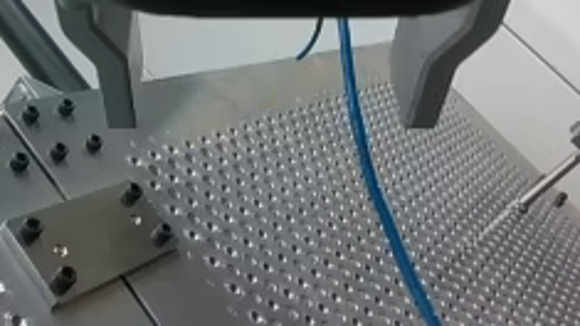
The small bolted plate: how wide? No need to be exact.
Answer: 5 cm
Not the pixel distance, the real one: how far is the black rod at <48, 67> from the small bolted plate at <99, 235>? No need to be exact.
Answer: 18 cm
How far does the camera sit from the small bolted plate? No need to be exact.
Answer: 40 cm
